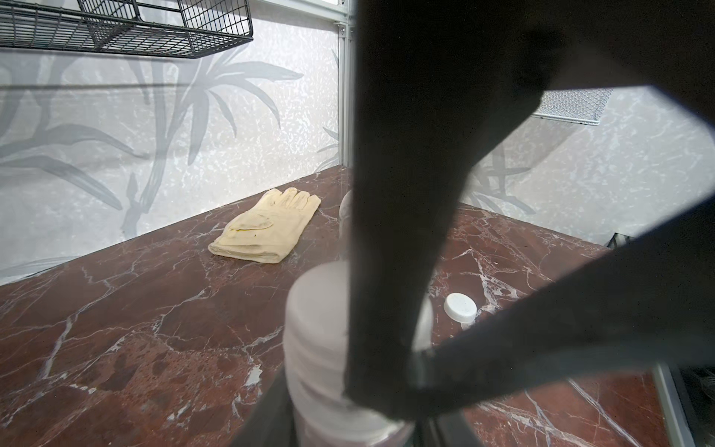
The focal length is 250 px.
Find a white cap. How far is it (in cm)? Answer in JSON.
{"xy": [460, 308], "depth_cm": 33.3}
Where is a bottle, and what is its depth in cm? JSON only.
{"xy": [318, 329], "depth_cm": 5.8}
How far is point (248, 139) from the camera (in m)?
0.605
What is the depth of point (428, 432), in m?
0.061
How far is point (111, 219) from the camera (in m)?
0.442
